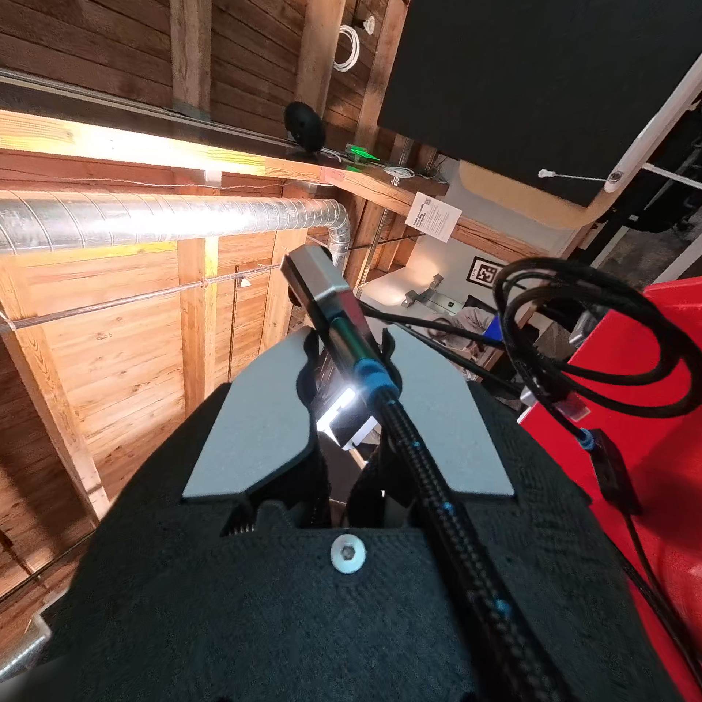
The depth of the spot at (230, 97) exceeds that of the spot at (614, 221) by 108 cm.
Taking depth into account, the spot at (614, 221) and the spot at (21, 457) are 443 cm apart.
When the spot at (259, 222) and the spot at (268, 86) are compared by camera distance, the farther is the spot at (268, 86).
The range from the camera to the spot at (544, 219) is 45 cm.
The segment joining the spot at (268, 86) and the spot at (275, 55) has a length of 22 cm.
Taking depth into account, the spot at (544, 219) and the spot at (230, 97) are 300 cm apart.
